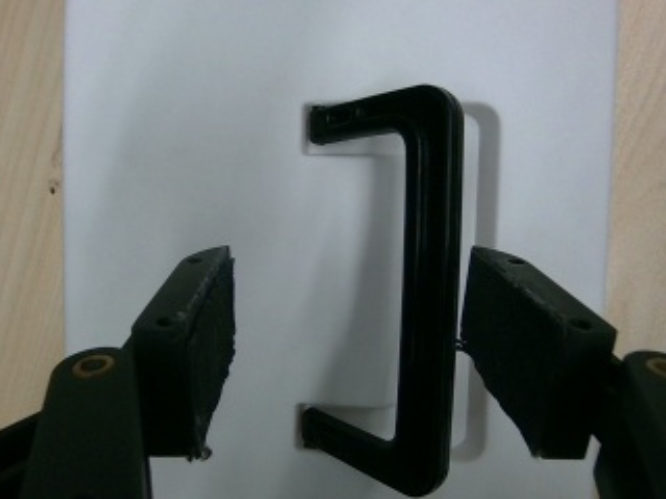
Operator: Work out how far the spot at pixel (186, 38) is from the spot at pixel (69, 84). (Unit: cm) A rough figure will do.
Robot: 4
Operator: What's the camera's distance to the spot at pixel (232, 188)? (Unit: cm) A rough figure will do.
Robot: 14
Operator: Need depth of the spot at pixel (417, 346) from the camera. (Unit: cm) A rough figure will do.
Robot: 12
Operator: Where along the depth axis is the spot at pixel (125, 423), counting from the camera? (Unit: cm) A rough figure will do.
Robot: 6
